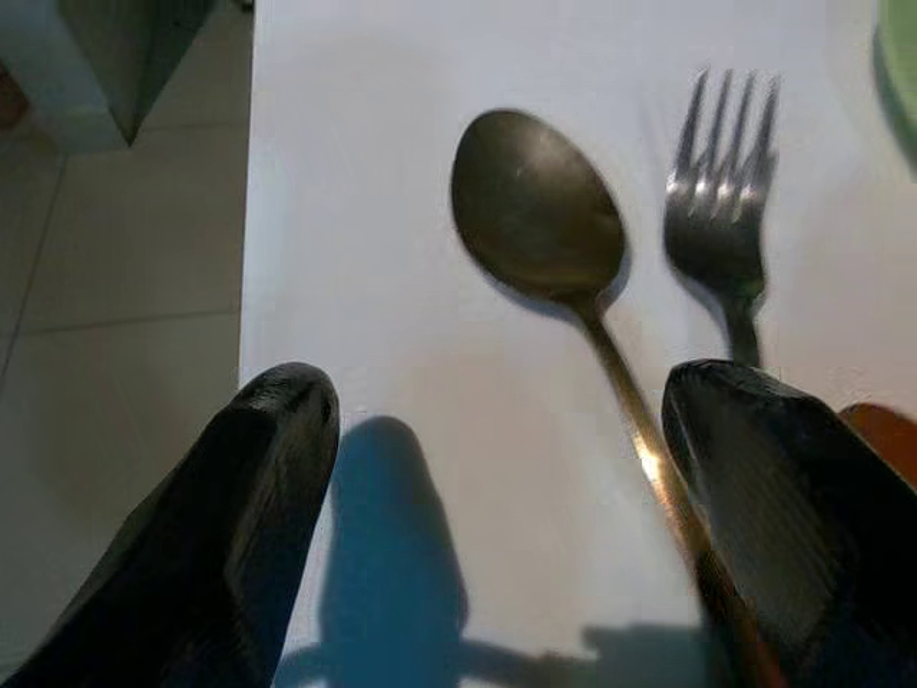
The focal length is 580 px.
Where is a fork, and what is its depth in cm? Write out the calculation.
Pixel: (714, 197)
Edge pixels: (666, 212), (761, 220)
Apparent span = √((761 - 666)² + (220 - 212)²) = 95 px
True span ≈ 2.4 cm
Distance = focal length × true span / apparent span = 580 × 2.4 / 95 = 14.7 cm
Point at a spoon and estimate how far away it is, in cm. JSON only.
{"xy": [539, 222], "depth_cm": 13.8}
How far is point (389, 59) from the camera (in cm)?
17.5
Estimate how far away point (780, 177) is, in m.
0.15
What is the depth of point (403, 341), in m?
0.13
